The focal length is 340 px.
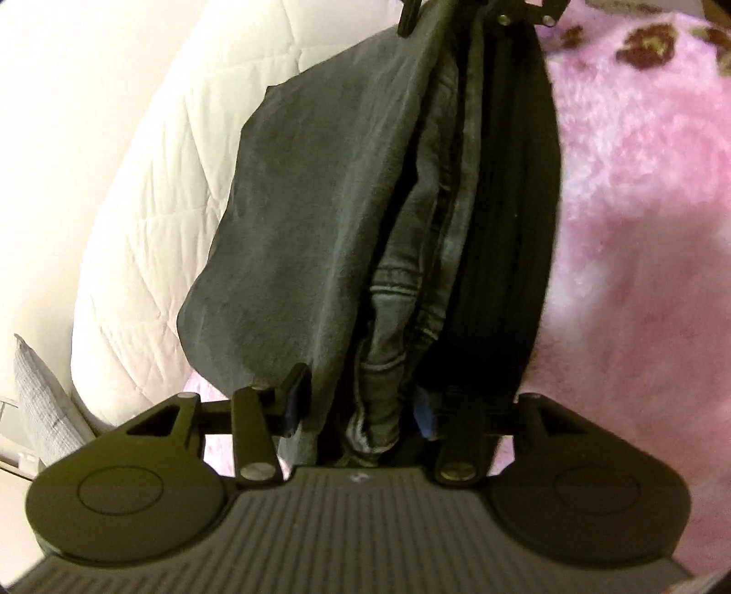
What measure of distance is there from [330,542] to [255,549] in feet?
0.043

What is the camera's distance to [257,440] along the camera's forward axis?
0.073 m

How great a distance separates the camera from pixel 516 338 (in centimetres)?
13.8

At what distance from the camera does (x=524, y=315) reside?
0.138 m

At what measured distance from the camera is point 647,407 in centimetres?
8.7

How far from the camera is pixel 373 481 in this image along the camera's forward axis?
61mm

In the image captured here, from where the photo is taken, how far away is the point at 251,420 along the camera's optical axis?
0.082m

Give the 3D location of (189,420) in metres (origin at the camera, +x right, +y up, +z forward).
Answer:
(-0.045, -0.030, 0.076)

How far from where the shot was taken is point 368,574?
0.132 ft

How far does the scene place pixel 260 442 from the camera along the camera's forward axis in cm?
7.2

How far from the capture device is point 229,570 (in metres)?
0.037

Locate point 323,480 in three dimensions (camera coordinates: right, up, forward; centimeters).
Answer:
(-0.8, -3.5, 6.0)

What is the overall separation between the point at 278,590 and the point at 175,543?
20 millimetres

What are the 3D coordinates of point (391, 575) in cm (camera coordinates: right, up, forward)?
(0.4, -4.2, 4.0)
